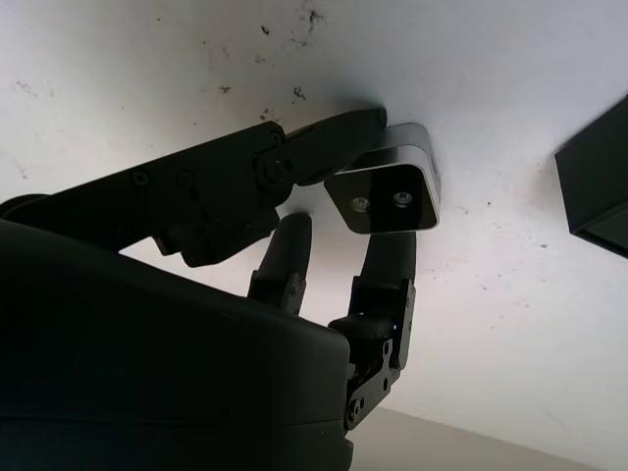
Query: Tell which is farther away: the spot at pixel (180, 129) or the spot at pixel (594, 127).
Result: The spot at pixel (180, 129)
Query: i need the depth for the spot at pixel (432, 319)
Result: Approximately 28.9 cm
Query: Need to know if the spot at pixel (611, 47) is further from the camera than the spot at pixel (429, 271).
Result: No
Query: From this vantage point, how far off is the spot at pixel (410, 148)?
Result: Approximately 14.0 cm
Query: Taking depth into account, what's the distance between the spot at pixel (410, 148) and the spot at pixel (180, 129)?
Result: Approximately 10.6 cm
